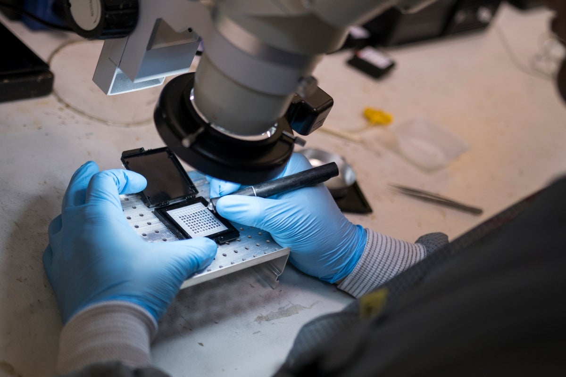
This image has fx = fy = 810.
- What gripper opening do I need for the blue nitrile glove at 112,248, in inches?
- 3.9 in
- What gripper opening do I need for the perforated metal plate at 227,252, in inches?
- 3.2 in
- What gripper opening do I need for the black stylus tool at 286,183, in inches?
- 0.4 in
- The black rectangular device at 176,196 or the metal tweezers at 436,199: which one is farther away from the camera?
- the metal tweezers
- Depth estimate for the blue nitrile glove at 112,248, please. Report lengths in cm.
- 56.8 cm
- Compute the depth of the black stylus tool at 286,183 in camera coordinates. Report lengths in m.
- 0.651 m
